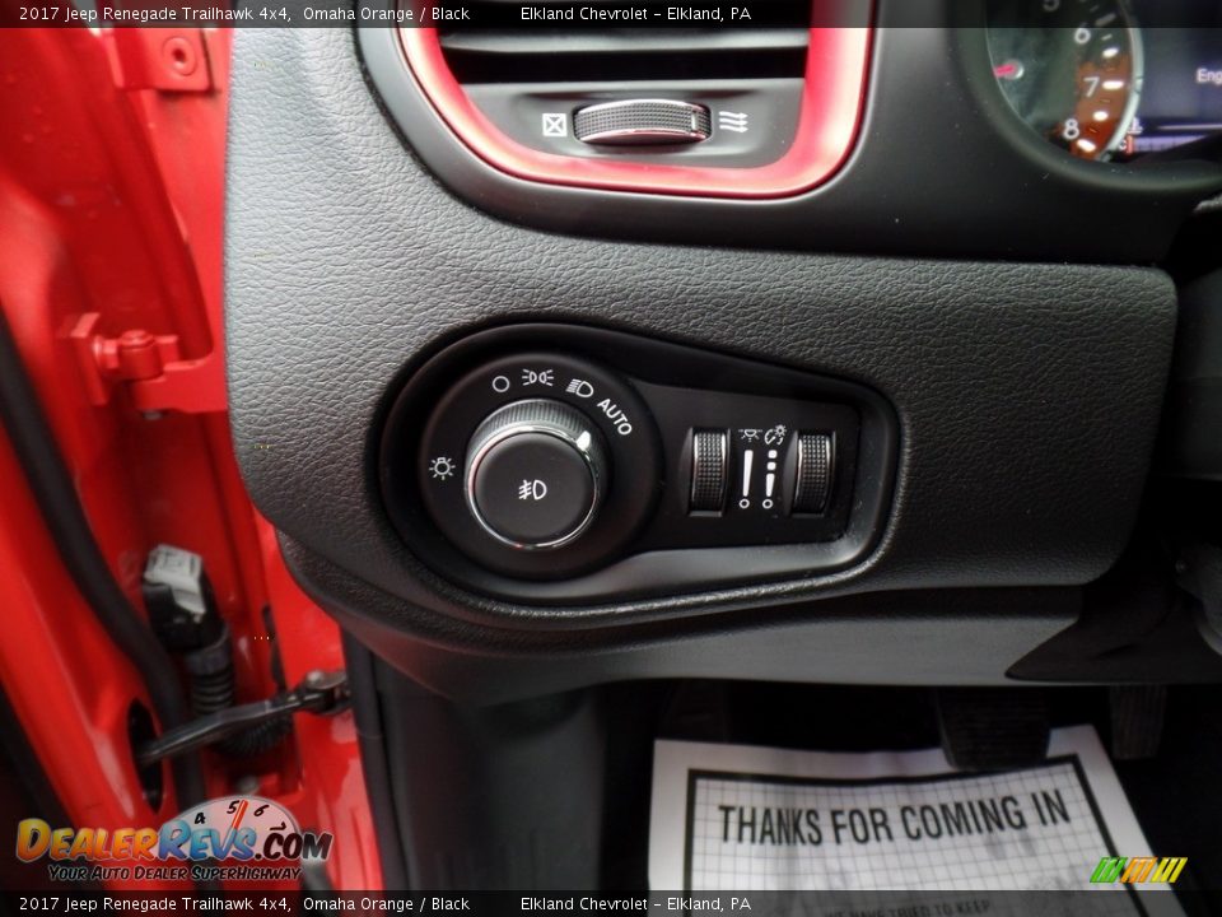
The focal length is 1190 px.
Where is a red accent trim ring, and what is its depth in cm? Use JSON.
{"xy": [708, 181], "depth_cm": 31.6}
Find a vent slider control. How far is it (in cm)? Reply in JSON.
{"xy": [643, 122], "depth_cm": 31.5}
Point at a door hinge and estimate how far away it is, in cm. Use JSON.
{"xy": [147, 369], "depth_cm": 44.3}
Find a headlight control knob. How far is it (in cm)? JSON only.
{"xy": [536, 474], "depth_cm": 31.8}
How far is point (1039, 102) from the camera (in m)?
0.335
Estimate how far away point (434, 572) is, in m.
0.344
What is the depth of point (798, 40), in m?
0.327
